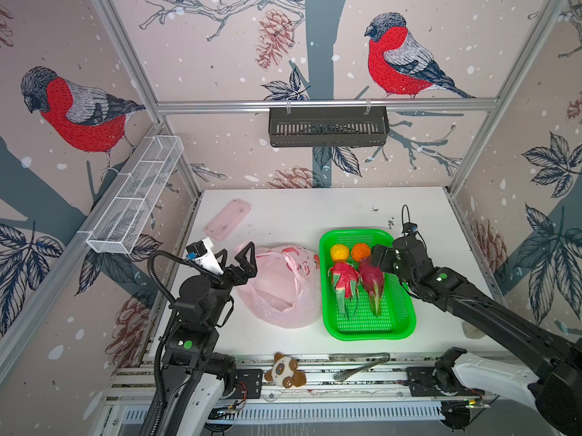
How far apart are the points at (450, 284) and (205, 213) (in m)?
0.987
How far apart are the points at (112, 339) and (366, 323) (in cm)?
74.8
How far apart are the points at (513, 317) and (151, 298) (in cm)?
104.0
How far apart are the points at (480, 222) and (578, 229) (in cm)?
41.3
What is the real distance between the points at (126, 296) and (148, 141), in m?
0.504
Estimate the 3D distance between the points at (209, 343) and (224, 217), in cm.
68.4
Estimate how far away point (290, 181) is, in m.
1.263
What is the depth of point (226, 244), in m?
1.067
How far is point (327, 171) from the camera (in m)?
1.230
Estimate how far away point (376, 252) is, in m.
0.747
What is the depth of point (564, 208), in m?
0.706
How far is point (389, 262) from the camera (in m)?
0.736
